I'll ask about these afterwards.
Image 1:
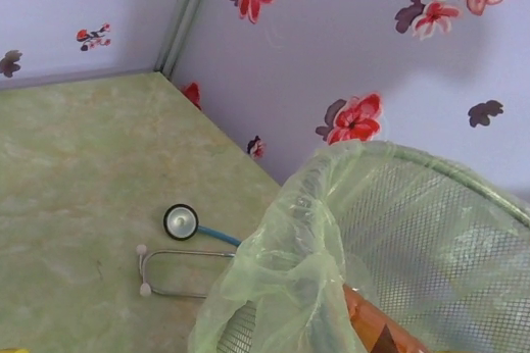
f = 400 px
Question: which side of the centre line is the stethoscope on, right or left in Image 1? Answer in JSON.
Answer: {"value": "left"}

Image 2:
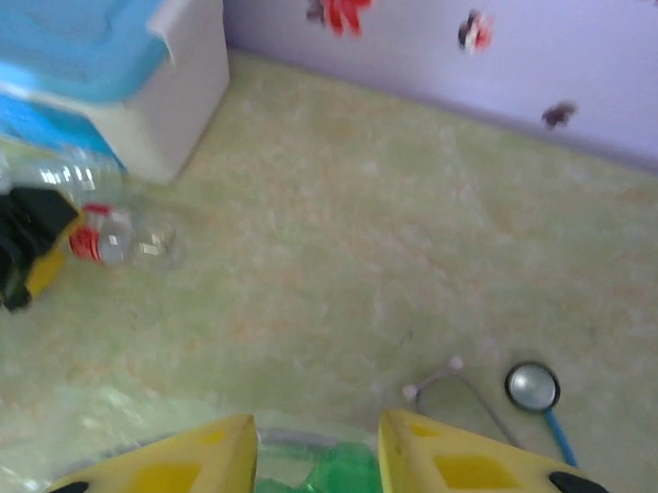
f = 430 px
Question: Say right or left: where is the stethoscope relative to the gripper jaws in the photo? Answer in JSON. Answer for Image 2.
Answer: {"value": "right"}

